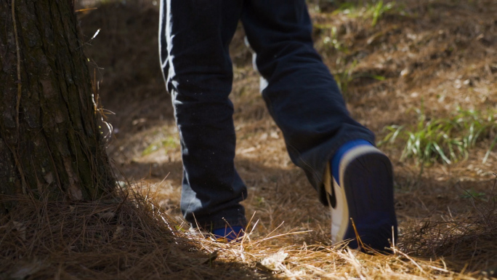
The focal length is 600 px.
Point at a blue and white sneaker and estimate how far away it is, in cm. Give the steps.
Location: (361, 197)
Endpoints: (354, 142), (367, 249)
Span in the image = √((367 - 354)² + (249 - 142)²) = 108 px
Physical span ≈ 21.5 cm
Depth = focal length × physical span / span in the image = 600 × 21.5 / 108 = 119.4 cm
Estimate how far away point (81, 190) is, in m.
1.244
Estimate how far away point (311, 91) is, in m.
1.331
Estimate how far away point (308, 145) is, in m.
1.294
